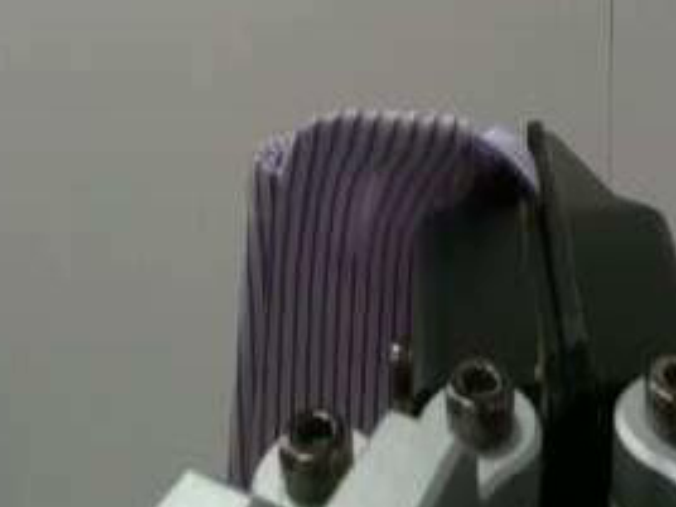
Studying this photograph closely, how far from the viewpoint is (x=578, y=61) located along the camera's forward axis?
1.676ft

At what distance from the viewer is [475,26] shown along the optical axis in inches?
22.50

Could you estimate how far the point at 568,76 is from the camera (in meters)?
0.51

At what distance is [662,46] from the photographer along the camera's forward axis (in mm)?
472

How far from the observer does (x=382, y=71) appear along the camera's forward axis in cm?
62.6

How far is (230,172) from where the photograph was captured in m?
0.74

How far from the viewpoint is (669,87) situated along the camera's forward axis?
468 mm

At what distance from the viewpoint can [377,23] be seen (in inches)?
25.14
